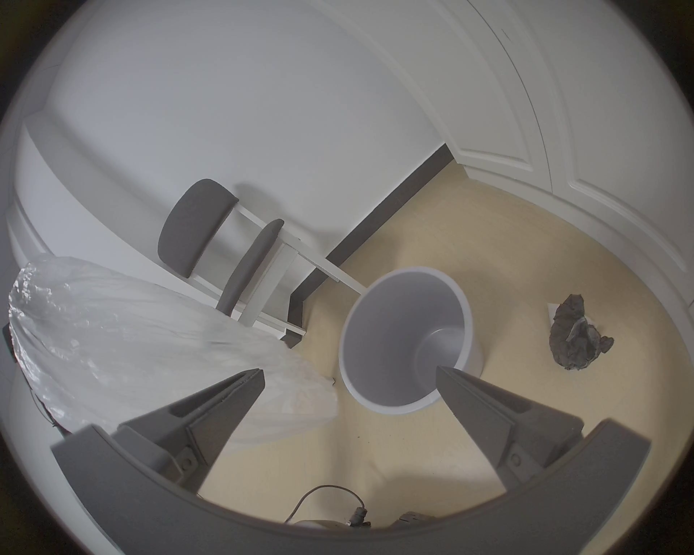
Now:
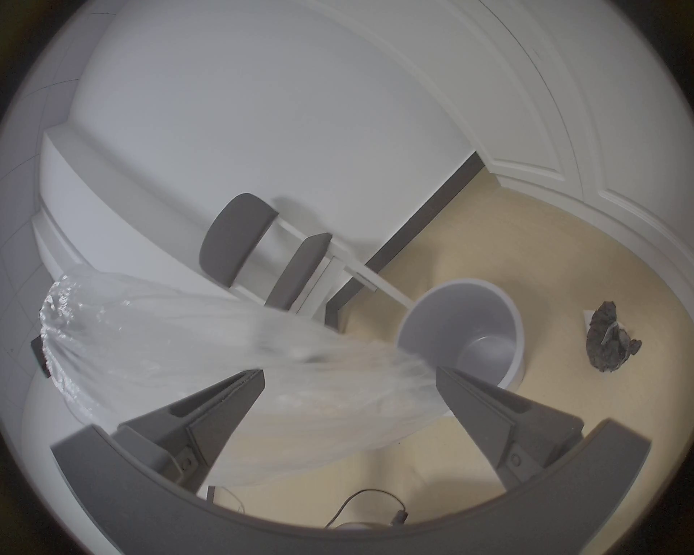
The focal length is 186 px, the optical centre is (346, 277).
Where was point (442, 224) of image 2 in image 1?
[408, 215]
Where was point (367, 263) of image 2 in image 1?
[329, 254]
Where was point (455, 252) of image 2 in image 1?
[418, 242]
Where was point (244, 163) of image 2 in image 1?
[206, 147]
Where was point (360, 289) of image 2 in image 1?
[324, 281]
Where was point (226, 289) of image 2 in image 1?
[184, 280]
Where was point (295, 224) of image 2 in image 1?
[255, 212]
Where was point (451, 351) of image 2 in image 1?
[407, 342]
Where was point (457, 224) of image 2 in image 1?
[422, 215]
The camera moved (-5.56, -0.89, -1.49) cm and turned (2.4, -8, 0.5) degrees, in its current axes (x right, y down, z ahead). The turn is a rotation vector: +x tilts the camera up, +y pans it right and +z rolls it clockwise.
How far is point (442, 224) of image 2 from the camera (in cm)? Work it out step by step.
Same point in image 1: (408, 215)
Lens distortion: too large to triangulate
Depth by eye: about 78.2 cm
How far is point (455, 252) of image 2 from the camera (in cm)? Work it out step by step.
Same point in image 1: (418, 242)
Lens distortion: too large to triangulate
Depth by eye: about 64.3 cm
